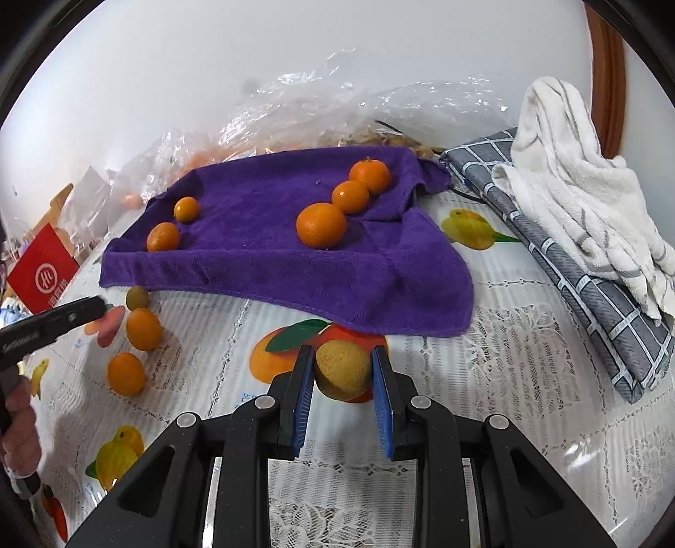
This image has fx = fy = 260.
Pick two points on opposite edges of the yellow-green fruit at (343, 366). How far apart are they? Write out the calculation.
True size ≈ 2.6 cm
Endpoints: (342, 400), (345, 340)
Size in pixels = √((345 − 342)² + (400 − 340)²) = 60 px
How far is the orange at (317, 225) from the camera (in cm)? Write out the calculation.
True size ≈ 3.9 cm
Endpoints: (295, 225), (346, 225)
Size in pixels = 346 − 295 = 51 px
Depth = focal length × true size / size in pixels = 260 × 3.9 / 51 = 19.9 cm
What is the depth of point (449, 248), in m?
0.14
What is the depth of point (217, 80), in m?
0.32
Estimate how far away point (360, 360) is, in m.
0.10
